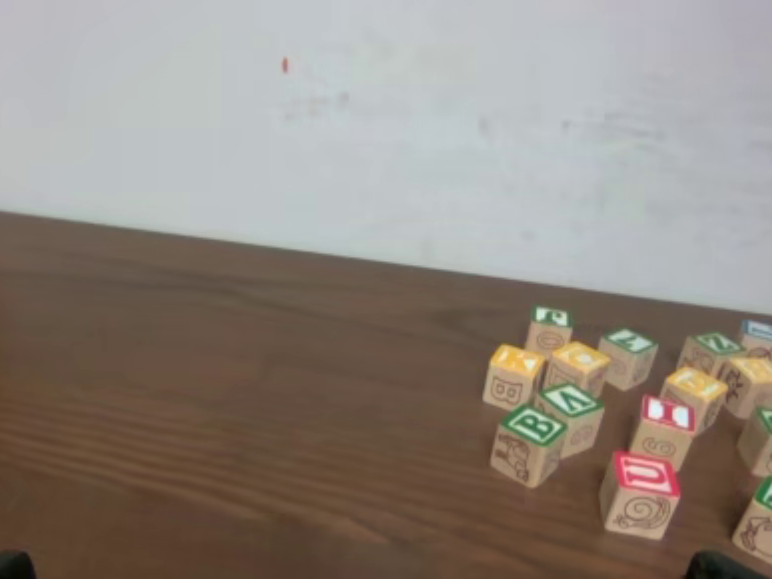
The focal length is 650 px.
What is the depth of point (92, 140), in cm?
63.0
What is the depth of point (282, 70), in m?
0.563
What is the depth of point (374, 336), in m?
0.501
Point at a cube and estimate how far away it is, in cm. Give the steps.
Position in the image: (569, 406)
Edges: (561, 383), (590, 449)
Apparent span = √((590 - 561)² + (449 - 383)²) = 72 px
Real span ≈ 4.3 cm
Depth = focal length · real span / apparent span = 650 · 4.3 / 72 = 38.8 cm
